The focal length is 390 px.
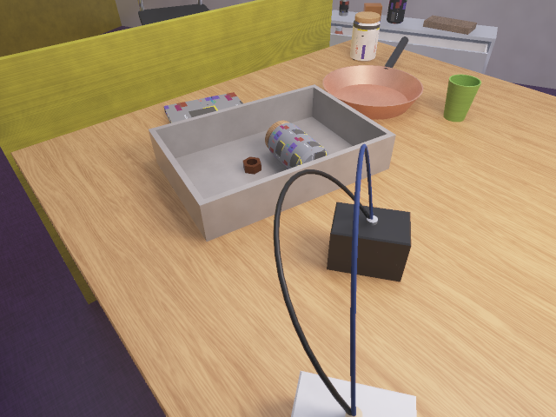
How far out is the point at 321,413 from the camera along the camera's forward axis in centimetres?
36.2

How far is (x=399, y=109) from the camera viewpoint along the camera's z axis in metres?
0.89

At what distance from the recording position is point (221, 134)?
0.82 m

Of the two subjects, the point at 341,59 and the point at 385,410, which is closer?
the point at 385,410

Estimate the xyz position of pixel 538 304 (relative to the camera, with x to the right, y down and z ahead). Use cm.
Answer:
(34.6, 12.8, 52.1)

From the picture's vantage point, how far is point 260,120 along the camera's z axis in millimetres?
848

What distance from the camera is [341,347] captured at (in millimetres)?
479

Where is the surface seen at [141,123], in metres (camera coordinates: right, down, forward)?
(-0.318, -0.197, 0.911)

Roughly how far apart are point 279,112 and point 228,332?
20.58 inches

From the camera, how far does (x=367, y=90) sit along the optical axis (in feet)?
3.34

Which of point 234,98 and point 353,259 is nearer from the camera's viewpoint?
point 353,259

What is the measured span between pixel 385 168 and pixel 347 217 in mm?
254

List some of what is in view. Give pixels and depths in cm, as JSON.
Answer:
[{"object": "cup", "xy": [460, 96], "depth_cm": 85.0}, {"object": "jar", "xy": [365, 36], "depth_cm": 112.4}, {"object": "nut", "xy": [252, 165], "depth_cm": 74.1}]

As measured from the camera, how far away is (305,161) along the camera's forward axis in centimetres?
68.1

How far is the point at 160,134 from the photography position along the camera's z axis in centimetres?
74.6

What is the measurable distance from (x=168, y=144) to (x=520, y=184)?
66.6cm

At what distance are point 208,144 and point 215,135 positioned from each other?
2.3 centimetres

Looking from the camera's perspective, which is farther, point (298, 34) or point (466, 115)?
point (298, 34)
